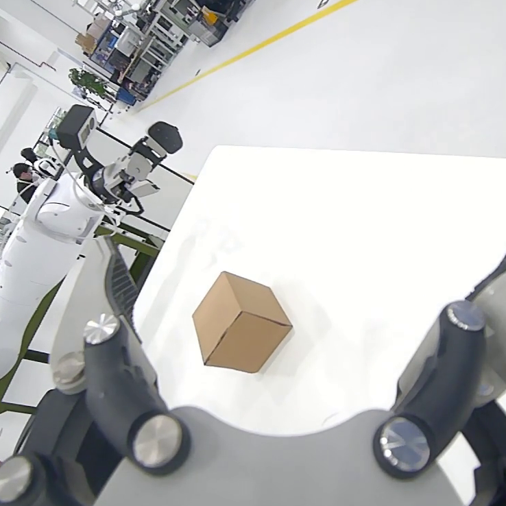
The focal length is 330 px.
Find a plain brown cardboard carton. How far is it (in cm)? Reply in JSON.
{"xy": [239, 321], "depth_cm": 36.9}
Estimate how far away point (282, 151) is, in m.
0.613
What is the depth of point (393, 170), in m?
0.395
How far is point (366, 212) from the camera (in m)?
0.400
